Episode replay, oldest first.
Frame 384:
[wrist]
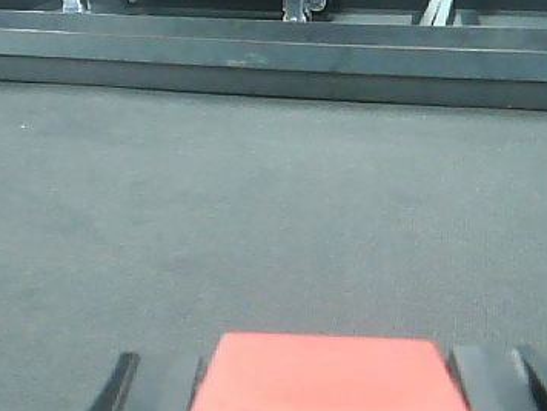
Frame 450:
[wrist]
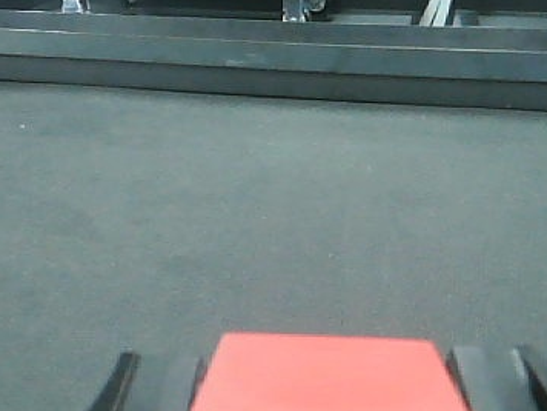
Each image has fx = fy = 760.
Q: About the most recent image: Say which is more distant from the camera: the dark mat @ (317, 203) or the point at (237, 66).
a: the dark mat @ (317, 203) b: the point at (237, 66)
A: b
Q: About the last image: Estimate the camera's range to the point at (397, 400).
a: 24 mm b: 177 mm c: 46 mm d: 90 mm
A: d
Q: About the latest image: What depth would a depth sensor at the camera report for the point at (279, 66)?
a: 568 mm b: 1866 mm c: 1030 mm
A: c
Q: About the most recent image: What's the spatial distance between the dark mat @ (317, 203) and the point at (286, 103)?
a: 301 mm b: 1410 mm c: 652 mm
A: a
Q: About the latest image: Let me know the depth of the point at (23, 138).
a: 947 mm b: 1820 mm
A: a
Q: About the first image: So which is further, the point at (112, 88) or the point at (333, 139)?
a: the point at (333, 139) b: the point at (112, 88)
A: b
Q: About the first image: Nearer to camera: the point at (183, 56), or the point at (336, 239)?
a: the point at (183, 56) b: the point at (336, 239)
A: b
